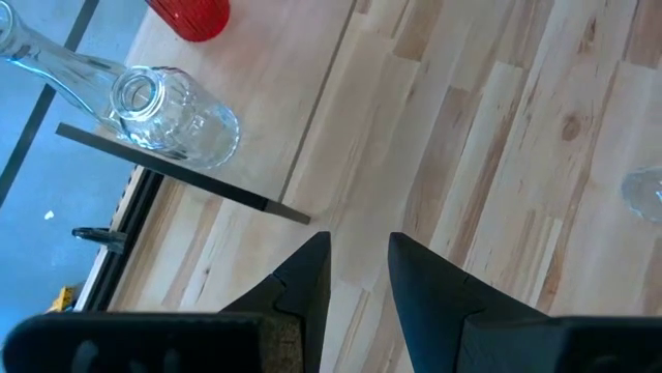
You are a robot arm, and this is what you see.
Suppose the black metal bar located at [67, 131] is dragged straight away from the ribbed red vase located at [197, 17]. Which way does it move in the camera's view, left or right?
left
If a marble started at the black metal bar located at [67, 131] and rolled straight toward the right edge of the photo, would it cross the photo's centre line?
yes
